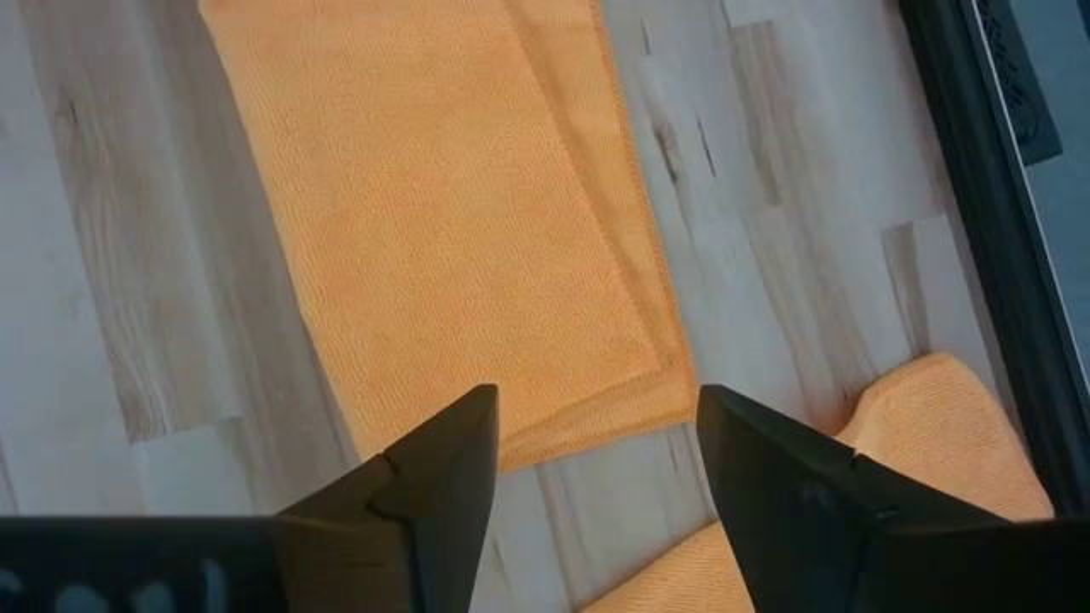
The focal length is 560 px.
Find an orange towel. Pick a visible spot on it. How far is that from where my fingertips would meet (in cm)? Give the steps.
Where the fingertips would meet: pixel (601, 405), depth ≈ 10.9 cm
Orange towel: pixel (433, 108), depth ≈ 24.6 cm
Ahead = object depth − fingertip depth = 24.6 − 10.9 = 13.7 cm
Right of the fingertips ≈ -6.1 cm
Down from the fingertips ≈ -10.9 cm
Straight-line distance = √(ahead² + right² + down²) = √(13.7² + (-6.1)² + (-10.9)²) = 18.5 cm
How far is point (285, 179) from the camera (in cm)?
23.7
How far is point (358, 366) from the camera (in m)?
0.235
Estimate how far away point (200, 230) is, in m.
0.232
